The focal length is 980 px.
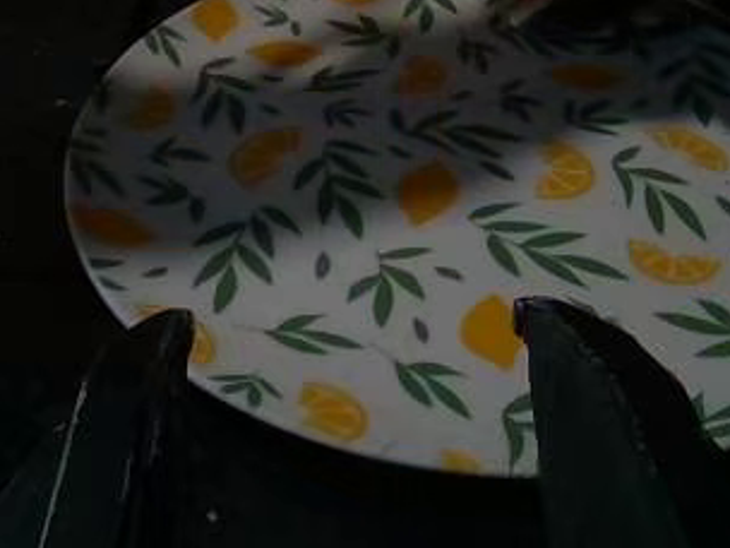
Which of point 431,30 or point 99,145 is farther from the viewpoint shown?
point 431,30

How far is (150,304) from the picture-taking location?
0.201m

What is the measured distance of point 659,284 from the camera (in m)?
0.212

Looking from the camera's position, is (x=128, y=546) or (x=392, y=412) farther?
(x=392, y=412)

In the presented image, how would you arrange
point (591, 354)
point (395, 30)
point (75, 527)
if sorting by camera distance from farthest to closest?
point (395, 30), point (591, 354), point (75, 527)

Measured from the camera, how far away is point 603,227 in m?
0.226

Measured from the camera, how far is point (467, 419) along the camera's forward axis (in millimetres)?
183

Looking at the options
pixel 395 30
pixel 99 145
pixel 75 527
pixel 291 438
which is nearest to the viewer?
pixel 75 527

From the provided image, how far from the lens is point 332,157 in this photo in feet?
0.791

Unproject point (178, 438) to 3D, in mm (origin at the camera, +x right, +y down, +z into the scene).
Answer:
(-18, 16, 94)

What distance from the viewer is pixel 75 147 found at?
9.15 inches

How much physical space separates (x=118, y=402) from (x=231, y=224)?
0.138m

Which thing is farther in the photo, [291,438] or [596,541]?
[291,438]

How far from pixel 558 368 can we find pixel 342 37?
195 mm

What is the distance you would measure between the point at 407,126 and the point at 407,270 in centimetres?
5.3

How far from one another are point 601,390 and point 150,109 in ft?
0.605

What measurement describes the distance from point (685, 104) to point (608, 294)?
0.252ft

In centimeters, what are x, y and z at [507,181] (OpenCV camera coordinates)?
(3.4, -2.3, 23.7)

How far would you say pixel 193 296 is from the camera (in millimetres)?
205

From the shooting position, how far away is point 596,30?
0.282 m

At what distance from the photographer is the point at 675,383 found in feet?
0.303

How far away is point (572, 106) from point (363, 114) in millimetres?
55

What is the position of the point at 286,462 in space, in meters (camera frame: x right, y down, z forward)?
(-0.014, 0.034, 0.179)
